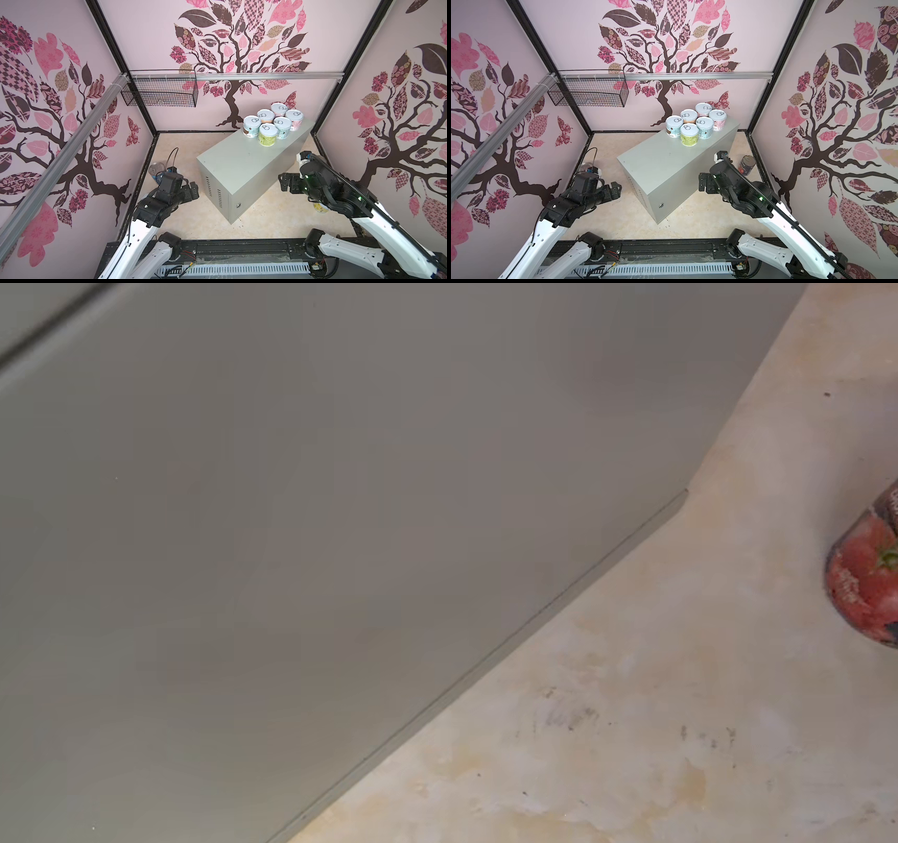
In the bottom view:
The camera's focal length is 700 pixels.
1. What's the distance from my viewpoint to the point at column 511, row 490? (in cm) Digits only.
24.7
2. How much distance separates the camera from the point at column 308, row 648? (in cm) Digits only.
21.1
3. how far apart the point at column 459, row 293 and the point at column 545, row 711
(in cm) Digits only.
29.0
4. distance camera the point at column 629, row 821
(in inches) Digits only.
15.0
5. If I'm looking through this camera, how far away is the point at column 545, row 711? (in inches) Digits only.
15.9
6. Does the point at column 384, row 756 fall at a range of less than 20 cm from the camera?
no
